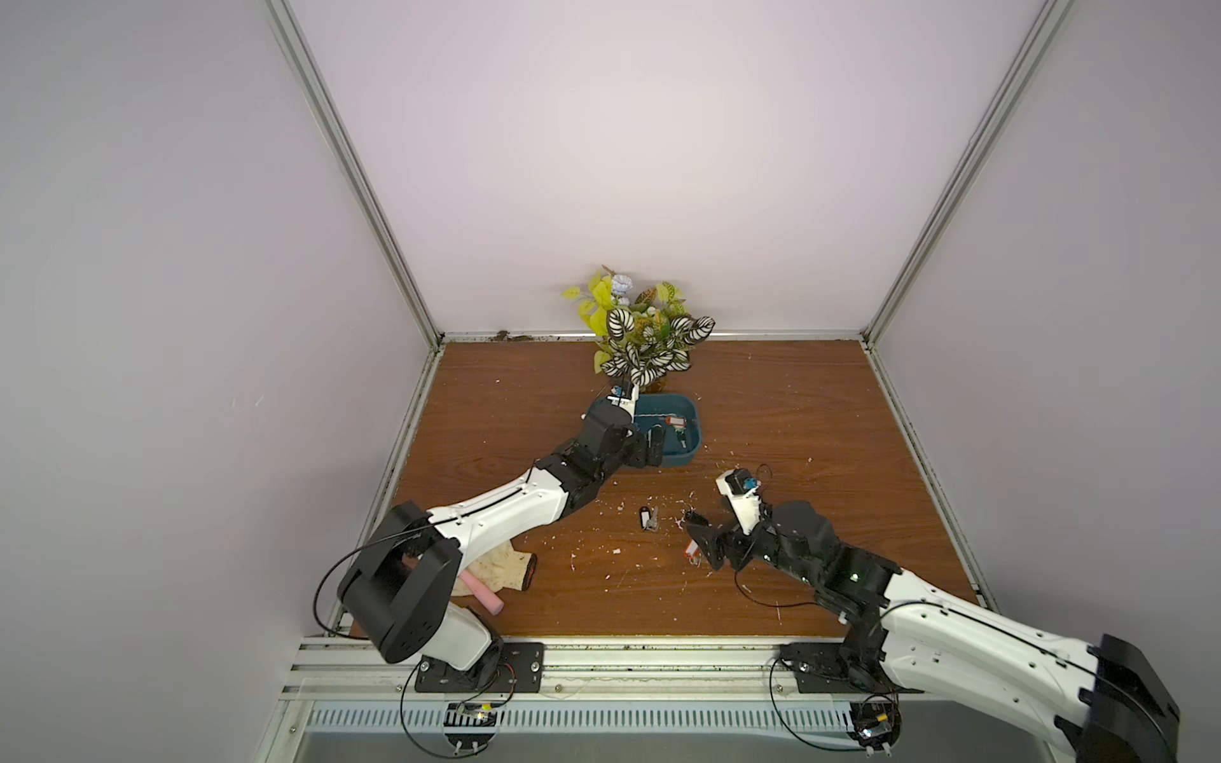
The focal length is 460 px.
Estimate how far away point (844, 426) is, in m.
1.075
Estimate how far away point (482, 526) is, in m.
0.497
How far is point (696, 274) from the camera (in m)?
1.124
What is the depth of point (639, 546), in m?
0.884
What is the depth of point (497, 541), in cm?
53.4
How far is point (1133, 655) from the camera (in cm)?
43.3
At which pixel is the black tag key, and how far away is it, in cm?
(648, 519), 91.4 cm
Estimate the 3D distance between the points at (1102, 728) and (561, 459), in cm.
60.0
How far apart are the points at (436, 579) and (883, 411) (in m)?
1.050
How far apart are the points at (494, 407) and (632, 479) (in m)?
0.391
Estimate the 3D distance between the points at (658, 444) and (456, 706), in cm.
52.0
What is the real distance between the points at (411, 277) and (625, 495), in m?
0.738
